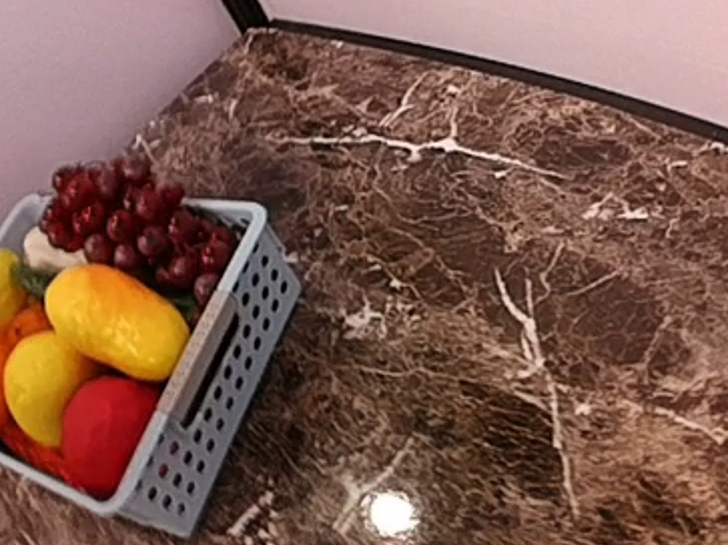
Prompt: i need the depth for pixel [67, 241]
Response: It's 0.457 m away.

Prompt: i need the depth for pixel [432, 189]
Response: It's 0.501 m away.

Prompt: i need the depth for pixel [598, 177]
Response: It's 0.452 m away.

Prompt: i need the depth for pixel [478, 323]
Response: It's 0.419 m away.

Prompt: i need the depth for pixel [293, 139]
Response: It's 0.598 m away.

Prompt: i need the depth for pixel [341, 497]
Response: It's 0.383 m away.

